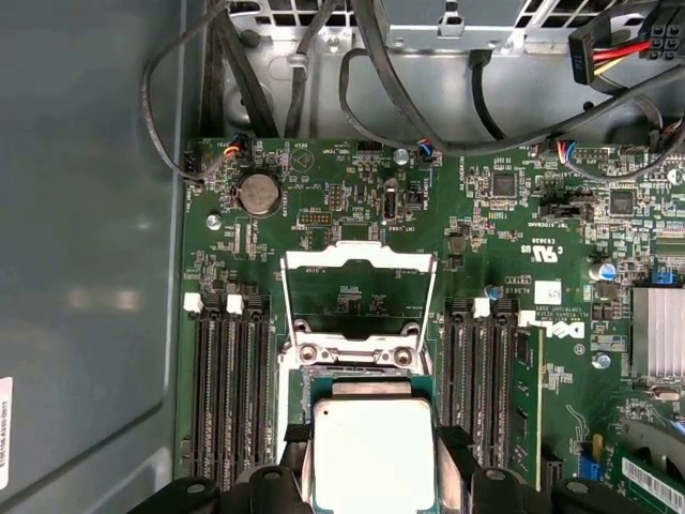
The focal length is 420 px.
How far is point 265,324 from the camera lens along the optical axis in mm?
211

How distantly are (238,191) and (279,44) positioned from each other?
3.61 inches

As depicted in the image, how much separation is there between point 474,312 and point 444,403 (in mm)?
49

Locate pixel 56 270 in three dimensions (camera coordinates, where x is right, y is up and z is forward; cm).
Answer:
(-9.0, -0.2, 13.2)

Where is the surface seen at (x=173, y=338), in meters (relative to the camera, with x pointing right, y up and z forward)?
(-0.085, -0.038, 0.212)

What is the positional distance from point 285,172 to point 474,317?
0.117 metres

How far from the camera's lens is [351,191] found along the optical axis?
0.704 feet

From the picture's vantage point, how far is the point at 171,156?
0.207m

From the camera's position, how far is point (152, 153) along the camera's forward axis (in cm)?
19.0

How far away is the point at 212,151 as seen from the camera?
0.219 metres

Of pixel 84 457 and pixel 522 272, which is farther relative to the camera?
pixel 522 272

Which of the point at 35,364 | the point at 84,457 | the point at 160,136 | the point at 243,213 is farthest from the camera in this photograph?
the point at 243,213

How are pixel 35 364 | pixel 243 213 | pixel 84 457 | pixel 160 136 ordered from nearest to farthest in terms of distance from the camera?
pixel 35 364 → pixel 84 457 → pixel 160 136 → pixel 243 213

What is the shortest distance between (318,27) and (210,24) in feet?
0.206

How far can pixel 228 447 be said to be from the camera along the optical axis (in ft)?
0.690

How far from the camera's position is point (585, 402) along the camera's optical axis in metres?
0.206

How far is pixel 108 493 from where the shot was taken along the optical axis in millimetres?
162

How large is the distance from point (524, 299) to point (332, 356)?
0.099 m

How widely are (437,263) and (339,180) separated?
65mm

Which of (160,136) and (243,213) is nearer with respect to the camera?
(160,136)

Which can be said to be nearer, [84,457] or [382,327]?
[84,457]

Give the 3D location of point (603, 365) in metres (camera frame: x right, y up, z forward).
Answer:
(0.127, -0.050, 0.204)

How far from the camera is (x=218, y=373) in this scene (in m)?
0.211
